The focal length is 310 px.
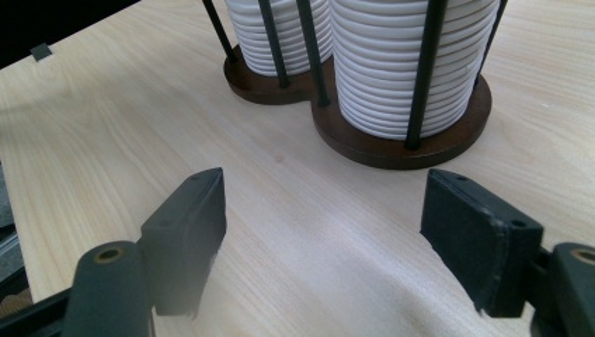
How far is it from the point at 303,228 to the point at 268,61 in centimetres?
12.8

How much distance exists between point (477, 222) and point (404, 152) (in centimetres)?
9.3

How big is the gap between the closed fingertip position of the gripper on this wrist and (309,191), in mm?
59

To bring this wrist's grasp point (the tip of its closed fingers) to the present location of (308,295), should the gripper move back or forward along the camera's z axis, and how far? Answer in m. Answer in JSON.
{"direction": "forward", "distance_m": 0.024}

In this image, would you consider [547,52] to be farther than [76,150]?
No

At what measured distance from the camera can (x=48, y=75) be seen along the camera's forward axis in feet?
1.137

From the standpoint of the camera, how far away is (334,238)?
151 mm

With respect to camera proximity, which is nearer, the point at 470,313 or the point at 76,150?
the point at 470,313

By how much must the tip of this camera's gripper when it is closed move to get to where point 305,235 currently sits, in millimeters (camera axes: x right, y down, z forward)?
(-5, 28, 43)

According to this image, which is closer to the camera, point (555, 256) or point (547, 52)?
point (555, 256)

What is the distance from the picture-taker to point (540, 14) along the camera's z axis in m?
0.234

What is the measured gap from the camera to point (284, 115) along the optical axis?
0.217 meters

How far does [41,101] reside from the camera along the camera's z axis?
1.013ft

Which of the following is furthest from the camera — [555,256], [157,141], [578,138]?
[157,141]

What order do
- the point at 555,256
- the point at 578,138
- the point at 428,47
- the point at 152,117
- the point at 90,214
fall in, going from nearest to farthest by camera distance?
the point at 555,256 → the point at 428,47 → the point at 578,138 → the point at 90,214 → the point at 152,117

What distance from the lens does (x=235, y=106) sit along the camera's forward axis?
0.236 m

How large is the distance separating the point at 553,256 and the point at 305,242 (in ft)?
0.342

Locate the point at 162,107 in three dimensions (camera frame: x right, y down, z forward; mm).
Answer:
(-113, -51, 255)

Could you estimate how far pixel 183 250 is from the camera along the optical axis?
0.209 ft

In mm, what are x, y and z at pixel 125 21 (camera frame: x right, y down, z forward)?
(-229, -195, 404)

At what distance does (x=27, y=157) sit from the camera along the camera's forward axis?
0.819 ft

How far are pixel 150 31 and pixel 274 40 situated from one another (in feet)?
0.819

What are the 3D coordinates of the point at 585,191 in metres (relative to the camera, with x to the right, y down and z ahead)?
(0.135, 0.011, 0.142)

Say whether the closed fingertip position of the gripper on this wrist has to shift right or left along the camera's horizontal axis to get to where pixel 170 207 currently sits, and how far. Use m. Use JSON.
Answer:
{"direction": "left", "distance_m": 0.039}

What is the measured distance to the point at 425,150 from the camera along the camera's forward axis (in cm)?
16.0

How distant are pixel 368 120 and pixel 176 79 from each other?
0.648 ft

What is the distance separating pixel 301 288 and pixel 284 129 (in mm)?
107
